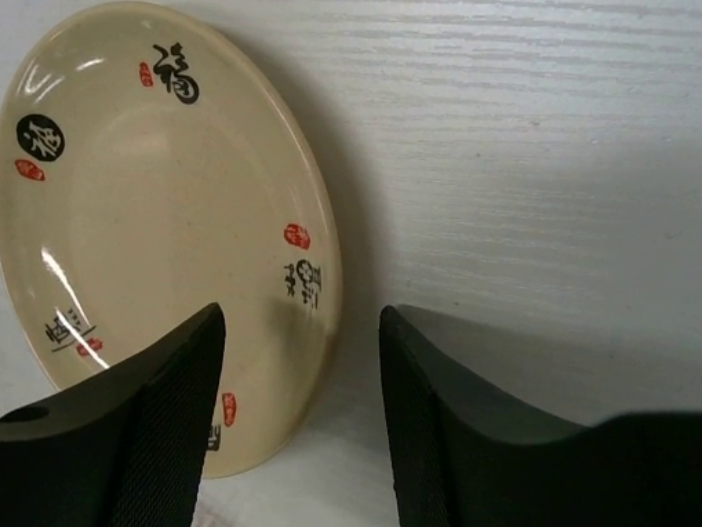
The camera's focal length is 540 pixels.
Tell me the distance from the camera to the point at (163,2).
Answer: 6.4 in
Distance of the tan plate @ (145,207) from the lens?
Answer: 7.3 in
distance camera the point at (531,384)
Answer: 5.4 in
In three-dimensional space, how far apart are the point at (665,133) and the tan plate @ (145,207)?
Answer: 6.1 in
